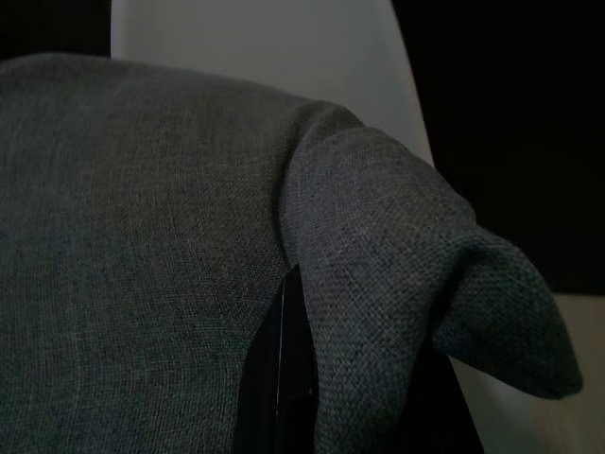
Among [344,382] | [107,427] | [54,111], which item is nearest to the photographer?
[344,382]

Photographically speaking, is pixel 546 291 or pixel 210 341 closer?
pixel 546 291

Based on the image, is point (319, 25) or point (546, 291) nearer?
point (546, 291)

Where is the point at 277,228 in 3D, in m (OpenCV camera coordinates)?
(-0.007, 0.002, 0.112)

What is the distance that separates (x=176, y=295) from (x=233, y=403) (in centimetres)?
3.1

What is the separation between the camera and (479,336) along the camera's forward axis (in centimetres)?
6.6

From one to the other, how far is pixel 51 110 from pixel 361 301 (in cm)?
12.9

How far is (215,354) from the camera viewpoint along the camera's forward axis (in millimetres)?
95

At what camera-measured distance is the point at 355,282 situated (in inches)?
2.58

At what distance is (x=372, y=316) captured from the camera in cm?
6.1

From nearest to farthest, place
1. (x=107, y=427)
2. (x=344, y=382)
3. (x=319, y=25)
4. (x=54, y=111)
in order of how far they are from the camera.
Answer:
(x=344, y=382), (x=107, y=427), (x=54, y=111), (x=319, y=25)

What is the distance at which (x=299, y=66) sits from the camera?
1.394 ft

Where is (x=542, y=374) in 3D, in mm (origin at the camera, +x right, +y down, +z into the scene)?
(41, 26, 65)

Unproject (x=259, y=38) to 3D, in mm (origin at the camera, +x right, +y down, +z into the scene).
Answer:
(-47, -200, 413)

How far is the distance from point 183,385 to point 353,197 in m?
0.06

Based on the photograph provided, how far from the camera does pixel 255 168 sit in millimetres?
120

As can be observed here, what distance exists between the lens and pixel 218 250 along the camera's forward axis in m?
0.11

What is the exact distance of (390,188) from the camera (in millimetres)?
76

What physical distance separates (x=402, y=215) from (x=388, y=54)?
1.331ft

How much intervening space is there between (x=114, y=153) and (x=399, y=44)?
0.38m

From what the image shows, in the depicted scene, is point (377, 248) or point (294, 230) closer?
point (377, 248)

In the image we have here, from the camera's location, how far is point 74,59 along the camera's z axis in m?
0.14

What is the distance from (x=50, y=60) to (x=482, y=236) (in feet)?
0.52
